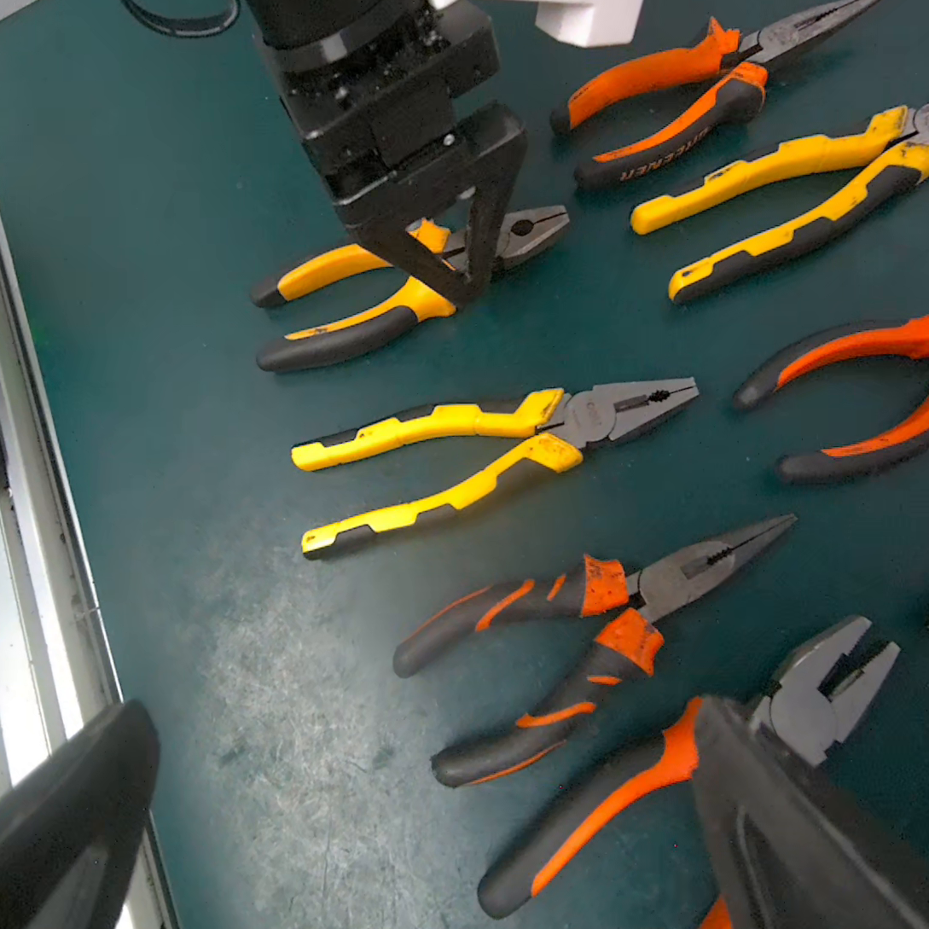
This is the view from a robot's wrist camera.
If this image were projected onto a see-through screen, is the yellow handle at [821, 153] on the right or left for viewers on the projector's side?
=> right
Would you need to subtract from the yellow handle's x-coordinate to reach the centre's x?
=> yes
